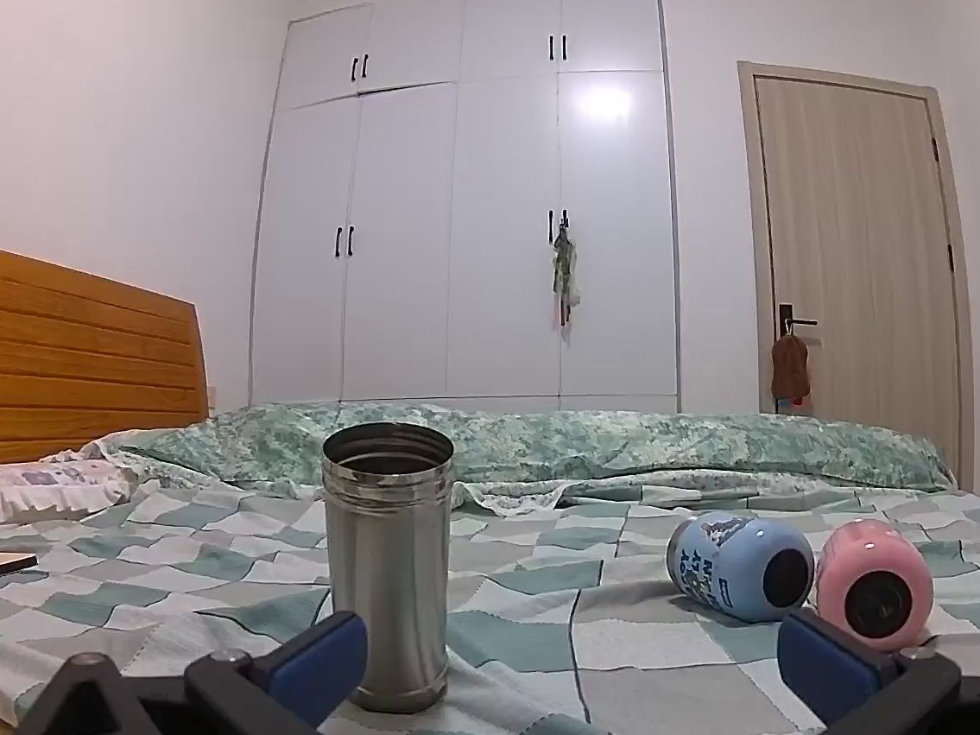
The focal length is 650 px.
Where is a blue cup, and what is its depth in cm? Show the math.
Pixel: (738, 567)
Edges: (732, 616), (747, 517)
Span in the image = sqrt((747 - 732)^2 + (616 - 517)^2) = 100 px
Actual span: about 7.8 cm
Distance = focal length * actual span / span in the image = 650 * 7.8 / 100 = 50.7 cm
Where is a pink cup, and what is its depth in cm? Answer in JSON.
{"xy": [876, 586], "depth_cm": 37.8}
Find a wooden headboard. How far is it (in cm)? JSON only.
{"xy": [33, 347], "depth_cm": 115.3}
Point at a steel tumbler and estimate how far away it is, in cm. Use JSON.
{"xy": [388, 562], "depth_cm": 29.0}
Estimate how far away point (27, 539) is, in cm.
64.0
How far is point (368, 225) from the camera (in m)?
2.381
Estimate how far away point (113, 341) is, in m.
1.499
